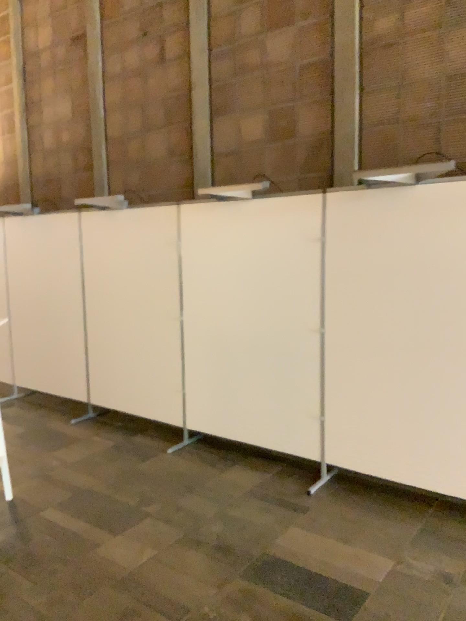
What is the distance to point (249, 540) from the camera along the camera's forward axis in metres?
2.84

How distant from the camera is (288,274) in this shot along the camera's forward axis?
3.55 metres

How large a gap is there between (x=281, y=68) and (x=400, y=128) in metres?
1.00

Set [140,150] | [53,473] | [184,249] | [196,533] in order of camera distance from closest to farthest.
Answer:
1. [196,533]
2. [53,473]
3. [184,249]
4. [140,150]

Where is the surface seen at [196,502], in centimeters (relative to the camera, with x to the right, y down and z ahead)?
(-22, 124, 327)

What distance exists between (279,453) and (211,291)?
1.30m

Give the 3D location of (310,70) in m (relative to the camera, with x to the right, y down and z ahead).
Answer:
(0.53, -1.58, 3.54)

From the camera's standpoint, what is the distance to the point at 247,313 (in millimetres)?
3771

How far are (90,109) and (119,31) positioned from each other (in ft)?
2.46

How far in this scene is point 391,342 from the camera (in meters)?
3.16

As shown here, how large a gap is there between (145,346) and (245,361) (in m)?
1.03

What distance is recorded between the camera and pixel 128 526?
9.84 feet

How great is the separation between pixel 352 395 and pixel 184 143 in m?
2.42

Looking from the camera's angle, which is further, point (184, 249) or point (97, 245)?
point (97, 245)

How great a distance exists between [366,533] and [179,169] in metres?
3.03

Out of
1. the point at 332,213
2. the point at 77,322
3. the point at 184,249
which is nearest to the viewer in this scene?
the point at 332,213

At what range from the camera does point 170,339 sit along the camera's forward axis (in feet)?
14.0

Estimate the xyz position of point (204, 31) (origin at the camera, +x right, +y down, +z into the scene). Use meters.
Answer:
(-0.22, -2.10, 4.03)

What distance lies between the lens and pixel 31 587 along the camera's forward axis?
2488 mm

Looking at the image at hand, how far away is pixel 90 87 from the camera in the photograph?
194 inches

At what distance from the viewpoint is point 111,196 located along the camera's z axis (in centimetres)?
484

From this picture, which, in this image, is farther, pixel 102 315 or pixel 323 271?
pixel 102 315

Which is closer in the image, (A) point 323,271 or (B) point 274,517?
(B) point 274,517
